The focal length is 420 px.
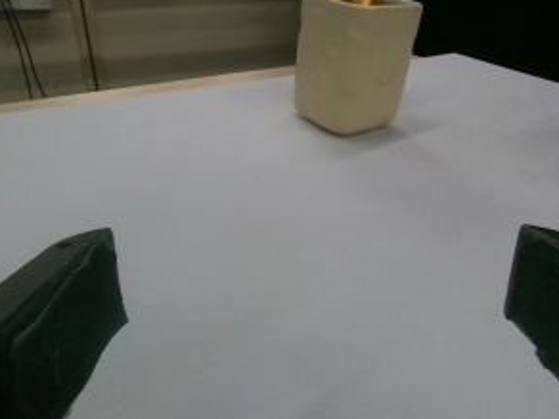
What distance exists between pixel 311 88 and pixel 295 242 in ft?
0.592

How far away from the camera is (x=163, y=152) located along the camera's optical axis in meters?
0.331

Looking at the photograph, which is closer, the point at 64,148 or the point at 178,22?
the point at 64,148

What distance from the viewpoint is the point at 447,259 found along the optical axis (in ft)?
0.799

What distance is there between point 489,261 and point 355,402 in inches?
5.20

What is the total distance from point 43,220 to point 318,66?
0.245m

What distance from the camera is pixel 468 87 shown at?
1.765 feet

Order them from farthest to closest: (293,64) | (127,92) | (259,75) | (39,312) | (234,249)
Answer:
(293,64), (259,75), (127,92), (234,249), (39,312)

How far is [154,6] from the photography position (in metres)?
1.421

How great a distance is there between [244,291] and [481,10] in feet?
3.758

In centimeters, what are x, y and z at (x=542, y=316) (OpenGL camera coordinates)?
(5.3, -2.2, -8.3)

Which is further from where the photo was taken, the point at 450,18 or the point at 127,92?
the point at 450,18

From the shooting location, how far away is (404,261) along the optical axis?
9.43 inches

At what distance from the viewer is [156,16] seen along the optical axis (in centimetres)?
144.0

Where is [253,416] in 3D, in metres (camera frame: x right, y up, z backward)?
(-0.010, -0.079, -0.156)

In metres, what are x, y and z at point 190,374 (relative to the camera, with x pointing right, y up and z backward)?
(-0.037, -0.068, -0.169)

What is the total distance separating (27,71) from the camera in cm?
126.7

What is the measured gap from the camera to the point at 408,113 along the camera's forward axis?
17.35 inches

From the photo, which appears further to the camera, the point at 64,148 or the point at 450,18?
the point at 450,18

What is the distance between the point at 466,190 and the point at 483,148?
0.091m

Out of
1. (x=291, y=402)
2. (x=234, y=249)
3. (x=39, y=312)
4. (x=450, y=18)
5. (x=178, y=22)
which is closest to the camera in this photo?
(x=39, y=312)

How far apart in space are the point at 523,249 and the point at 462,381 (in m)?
0.112

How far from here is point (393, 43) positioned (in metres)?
0.343
